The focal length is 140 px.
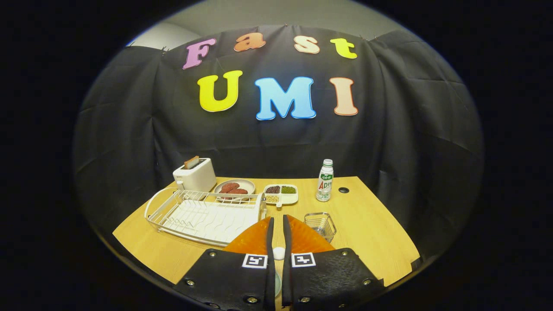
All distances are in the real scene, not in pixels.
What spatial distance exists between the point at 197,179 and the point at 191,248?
0.34m

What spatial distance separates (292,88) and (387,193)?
98.7 cm

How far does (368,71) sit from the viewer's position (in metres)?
0.64

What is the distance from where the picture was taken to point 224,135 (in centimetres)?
81.3

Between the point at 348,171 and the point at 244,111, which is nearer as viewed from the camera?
the point at 244,111

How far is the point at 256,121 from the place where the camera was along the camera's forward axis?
2.588 ft

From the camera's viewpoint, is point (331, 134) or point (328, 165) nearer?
point (328, 165)

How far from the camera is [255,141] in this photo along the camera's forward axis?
2.723 feet

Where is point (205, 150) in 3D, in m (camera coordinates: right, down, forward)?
(-0.489, -0.084, 0.836)

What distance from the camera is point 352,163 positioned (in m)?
0.87

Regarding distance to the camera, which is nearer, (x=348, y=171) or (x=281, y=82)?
(x=281, y=82)

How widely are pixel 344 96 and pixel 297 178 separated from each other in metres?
0.68

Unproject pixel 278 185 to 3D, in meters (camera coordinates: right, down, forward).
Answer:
(-0.011, 0.138, 0.706)

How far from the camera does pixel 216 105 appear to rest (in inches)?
29.34

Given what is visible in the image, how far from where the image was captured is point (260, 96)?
0.74m

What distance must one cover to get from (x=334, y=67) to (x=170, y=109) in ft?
3.78

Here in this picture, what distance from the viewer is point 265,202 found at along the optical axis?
550mm

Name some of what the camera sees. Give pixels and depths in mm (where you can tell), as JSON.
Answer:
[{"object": "wire basket", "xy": [320, 224]}, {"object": "orange plate", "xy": [302, 239]}, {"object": "white dish rack", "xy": [203, 216], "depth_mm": 442}, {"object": "wooden bench", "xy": [367, 216], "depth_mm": 423}, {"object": "white spoon", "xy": [279, 253]}]
